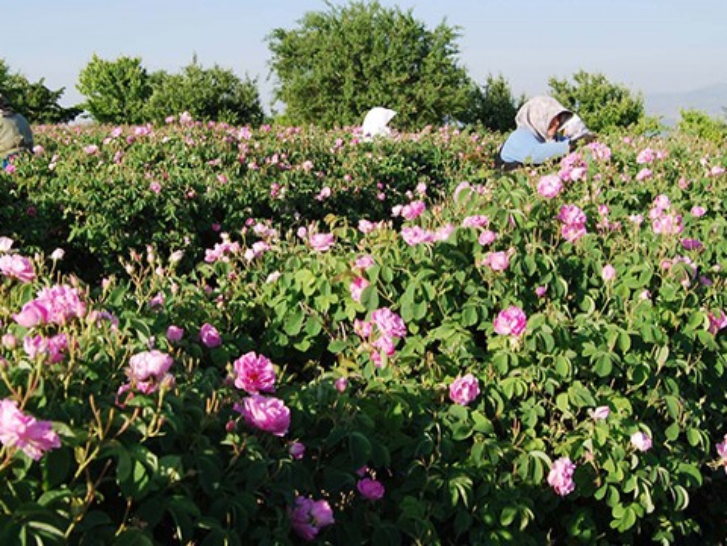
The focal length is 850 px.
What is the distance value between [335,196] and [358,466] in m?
5.17

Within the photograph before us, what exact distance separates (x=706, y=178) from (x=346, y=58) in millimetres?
15216

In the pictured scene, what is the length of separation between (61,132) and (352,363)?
27.9 ft

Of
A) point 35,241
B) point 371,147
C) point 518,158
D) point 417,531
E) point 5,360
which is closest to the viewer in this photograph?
point 5,360

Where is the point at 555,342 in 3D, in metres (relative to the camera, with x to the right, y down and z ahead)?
(0.51, 0.18, 2.23)

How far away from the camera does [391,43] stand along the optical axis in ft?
61.5

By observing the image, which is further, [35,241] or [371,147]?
[371,147]

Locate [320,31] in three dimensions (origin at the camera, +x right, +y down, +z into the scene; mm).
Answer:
(-977, -5502, 19556)

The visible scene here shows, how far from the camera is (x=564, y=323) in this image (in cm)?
237

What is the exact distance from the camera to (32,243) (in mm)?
5406

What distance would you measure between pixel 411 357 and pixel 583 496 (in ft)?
1.87

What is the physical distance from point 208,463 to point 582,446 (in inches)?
40.3

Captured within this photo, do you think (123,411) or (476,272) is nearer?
(123,411)

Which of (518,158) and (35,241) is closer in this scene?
(35,241)

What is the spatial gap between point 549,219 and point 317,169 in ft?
14.1

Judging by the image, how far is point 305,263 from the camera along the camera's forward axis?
280 cm

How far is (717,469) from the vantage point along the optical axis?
2499 millimetres

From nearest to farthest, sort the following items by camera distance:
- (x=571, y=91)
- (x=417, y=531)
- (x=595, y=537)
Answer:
(x=417, y=531) → (x=595, y=537) → (x=571, y=91)

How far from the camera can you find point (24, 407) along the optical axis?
4.35 ft

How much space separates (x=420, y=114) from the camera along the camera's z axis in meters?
18.4

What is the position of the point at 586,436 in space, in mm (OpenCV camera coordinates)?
(554, 404, 2093)

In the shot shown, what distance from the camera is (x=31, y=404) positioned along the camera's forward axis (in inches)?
53.1

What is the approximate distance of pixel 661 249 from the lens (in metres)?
2.96
